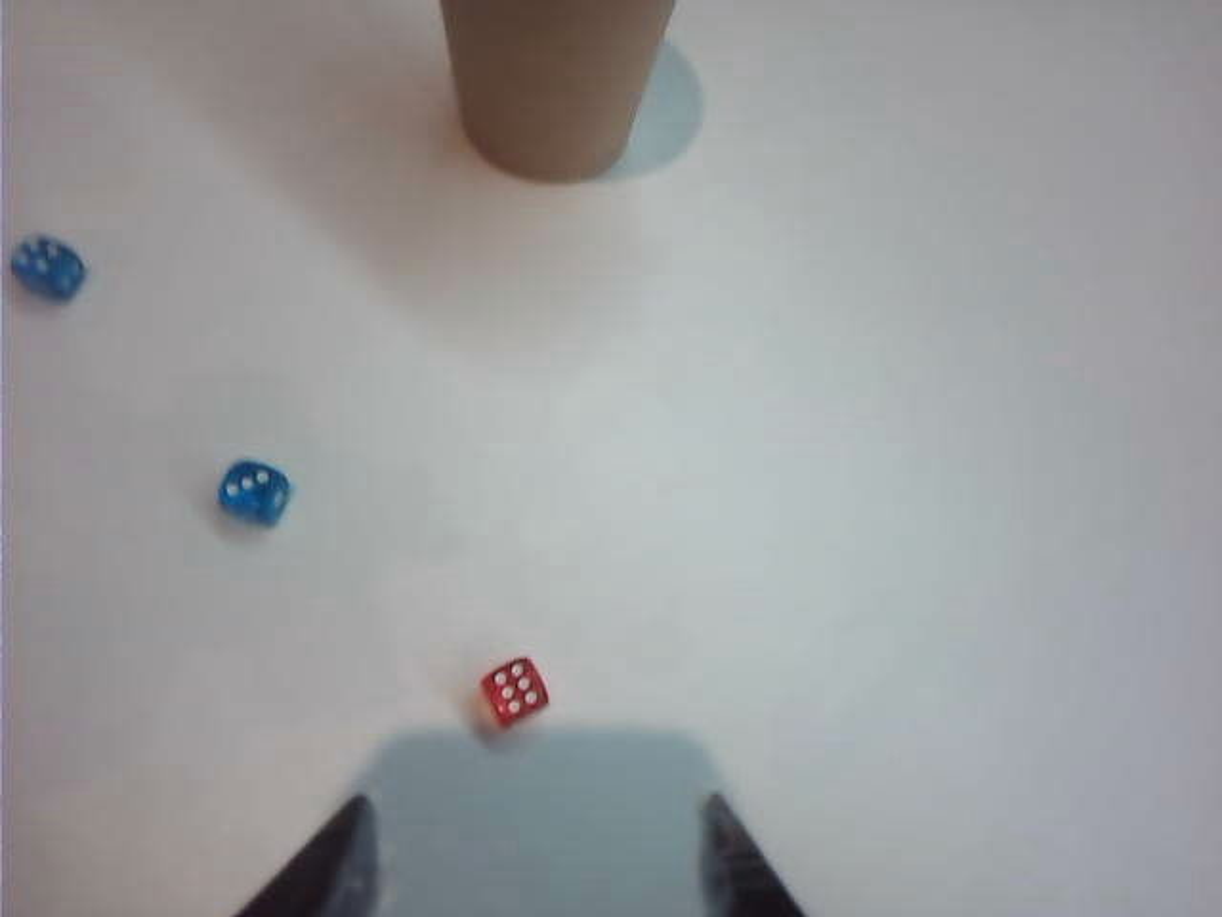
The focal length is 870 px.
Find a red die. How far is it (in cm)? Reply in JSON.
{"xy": [510, 692], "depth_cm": 18.5}
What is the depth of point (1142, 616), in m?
0.228
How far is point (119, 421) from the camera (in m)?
0.209
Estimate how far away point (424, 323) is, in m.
0.233
